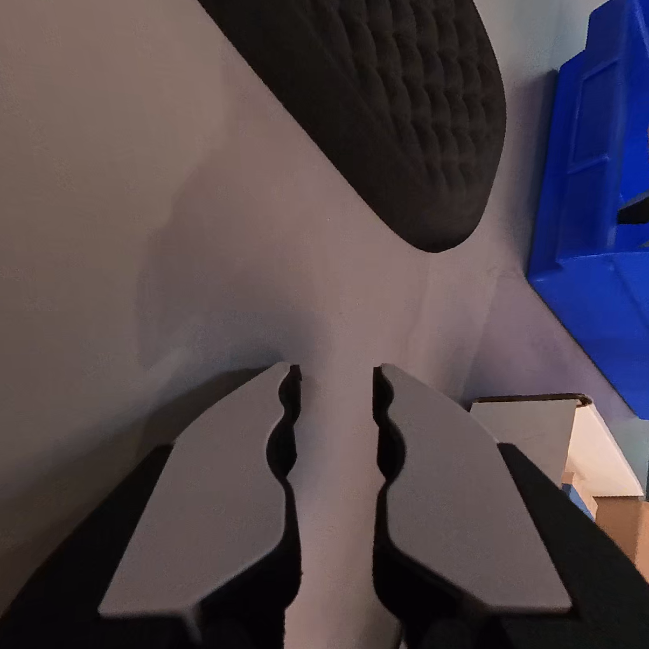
Find which of the spot at x=531, y=182 and the spot at x=320, y=42 lies farther from the camera. Answer in a sentence.
That's the spot at x=531, y=182.
How much distance separates the camera from the spot at x=432, y=140? No need to be exact. Tell me briefly.
Estimated at 19 centimetres.
What is the direct line distance between the spot at x=531, y=182 and the spot at x=432, y=140? No need to be exact. Answer in a sentence.
I get 14 centimetres.
Give me the range from the camera to the spot at x=193, y=112. No need to be exact. Answer in a sentence.
I'd estimate 14 centimetres.
